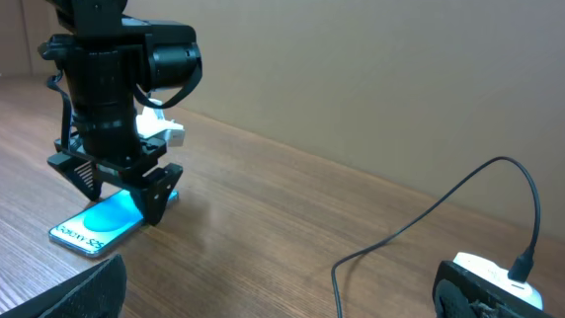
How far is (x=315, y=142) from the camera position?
665 millimetres

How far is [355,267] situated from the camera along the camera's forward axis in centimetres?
38.1

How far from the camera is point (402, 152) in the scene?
59.1 cm

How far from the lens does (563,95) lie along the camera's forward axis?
0.461m

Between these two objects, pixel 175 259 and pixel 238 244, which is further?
pixel 238 244

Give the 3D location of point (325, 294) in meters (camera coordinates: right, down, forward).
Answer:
(0.045, 0.142, 0.336)

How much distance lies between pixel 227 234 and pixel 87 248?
15.0 cm

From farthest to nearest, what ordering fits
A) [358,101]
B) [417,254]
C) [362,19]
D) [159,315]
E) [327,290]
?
[358,101], [362,19], [417,254], [327,290], [159,315]

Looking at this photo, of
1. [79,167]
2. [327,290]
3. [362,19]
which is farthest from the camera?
[362,19]

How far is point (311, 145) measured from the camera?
671mm

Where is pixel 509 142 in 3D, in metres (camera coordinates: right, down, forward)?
(0.362, -0.026, 0.510)

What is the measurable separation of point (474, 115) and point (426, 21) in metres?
0.171

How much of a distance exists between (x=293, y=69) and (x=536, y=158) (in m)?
0.438

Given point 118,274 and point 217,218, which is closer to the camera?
point 118,274

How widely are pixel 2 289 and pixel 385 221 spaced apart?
450 millimetres

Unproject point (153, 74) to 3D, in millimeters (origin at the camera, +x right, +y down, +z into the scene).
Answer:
(-125, -82, 308)

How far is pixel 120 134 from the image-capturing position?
1.042 feet

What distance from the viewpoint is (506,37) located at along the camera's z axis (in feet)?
1.541

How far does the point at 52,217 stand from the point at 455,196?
614mm

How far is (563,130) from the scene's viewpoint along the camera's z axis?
47.3 cm

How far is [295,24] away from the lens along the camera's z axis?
606mm

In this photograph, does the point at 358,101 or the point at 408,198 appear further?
the point at 358,101

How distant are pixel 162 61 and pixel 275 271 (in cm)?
24.8
